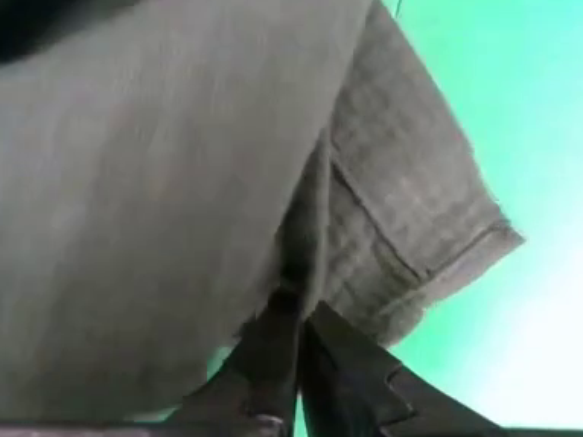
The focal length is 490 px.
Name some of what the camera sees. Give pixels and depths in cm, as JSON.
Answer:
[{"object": "green cloth", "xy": [127, 216], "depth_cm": 10.4}]

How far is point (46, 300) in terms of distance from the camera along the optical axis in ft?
0.335

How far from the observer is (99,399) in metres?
0.106

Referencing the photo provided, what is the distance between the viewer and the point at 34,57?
0.325ft

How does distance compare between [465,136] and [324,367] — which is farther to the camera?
[465,136]

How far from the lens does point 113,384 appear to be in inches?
4.20

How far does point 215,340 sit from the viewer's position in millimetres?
109

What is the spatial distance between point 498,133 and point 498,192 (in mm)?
14

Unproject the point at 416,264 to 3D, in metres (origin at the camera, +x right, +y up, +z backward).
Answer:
(0.028, -0.010, -0.114)

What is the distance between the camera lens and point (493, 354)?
0.416 ft

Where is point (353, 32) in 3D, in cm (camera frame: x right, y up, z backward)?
(1.3, 3.9, -10.8)

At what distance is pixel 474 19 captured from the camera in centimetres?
12.2

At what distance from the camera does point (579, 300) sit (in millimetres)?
131

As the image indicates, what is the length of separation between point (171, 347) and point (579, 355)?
4.03 inches

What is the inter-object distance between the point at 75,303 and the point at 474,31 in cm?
11.1

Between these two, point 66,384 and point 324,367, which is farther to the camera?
point 66,384

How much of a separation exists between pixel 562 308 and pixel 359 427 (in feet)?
0.296
